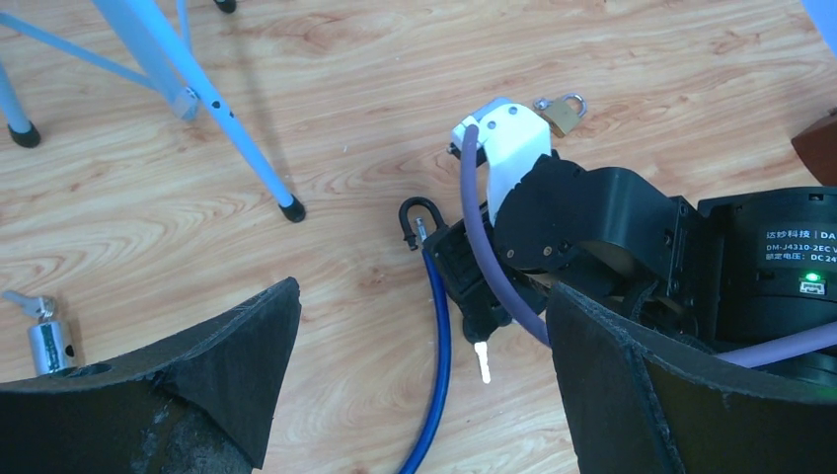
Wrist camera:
<question>Sideways distance, fingertips to the key at (484, 355)? Report lengths in mm. Return JSON. Use signs: + is right.</question>
<answer>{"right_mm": 55}</answer>
<question>How far must the fingertips go to be at the small brass padlock at (559, 114)? Report lengths in mm. Return JSON.</question>
<answer>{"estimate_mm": 389}</answer>
<question>By how much should the gripper move forward to bring its tips level with the key at (484, 355)? Report lengths in mm. Return JSON.</question>
<answer>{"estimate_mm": 88}</answer>
